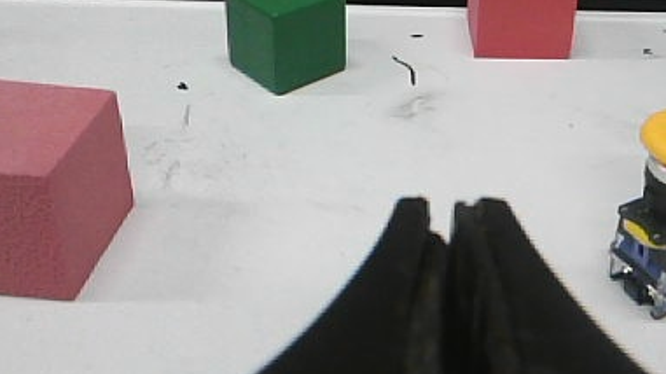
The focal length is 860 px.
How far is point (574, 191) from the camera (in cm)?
41.0
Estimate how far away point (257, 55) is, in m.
0.466
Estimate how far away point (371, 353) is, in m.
0.078
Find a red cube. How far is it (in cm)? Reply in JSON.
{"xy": [14, 175], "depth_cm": 30.2}
